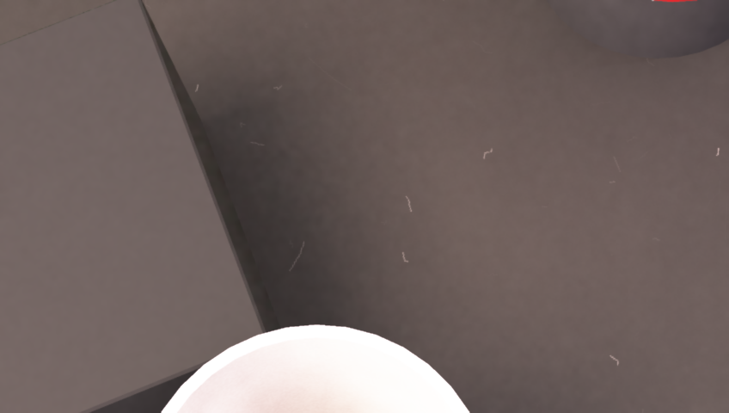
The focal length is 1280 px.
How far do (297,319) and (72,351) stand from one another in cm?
10.8

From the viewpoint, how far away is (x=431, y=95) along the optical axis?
44.9cm

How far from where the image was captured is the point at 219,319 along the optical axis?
33.1 cm

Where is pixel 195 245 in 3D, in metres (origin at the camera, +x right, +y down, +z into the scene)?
(-0.045, 0.010, 0.338)

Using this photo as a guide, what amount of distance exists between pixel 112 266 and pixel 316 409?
0.069 meters

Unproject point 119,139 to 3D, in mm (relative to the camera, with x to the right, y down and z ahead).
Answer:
(-67, -18, 351)

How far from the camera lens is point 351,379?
334mm

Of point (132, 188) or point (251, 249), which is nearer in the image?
point (132, 188)

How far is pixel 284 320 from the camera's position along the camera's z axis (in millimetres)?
425

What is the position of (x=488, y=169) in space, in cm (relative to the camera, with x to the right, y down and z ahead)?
(4.3, -1.3, 43.7)

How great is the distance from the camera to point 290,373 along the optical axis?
328mm

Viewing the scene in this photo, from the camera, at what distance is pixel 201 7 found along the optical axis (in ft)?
1.539

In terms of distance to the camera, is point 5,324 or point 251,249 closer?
point 5,324

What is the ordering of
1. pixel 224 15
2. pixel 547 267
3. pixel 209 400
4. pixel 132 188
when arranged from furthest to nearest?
pixel 224 15, pixel 547 267, pixel 132 188, pixel 209 400

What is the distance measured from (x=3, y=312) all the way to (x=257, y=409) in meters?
0.072

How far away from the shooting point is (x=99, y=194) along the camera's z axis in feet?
1.135

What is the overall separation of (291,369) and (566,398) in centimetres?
11.8

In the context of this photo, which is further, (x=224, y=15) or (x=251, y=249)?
(x=224, y=15)

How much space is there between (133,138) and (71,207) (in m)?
0.025

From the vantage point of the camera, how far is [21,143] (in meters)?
0.353

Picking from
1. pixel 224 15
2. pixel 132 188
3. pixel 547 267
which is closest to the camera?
pixel 132 188

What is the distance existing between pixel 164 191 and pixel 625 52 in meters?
0.185

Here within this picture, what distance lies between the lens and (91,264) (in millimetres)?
339
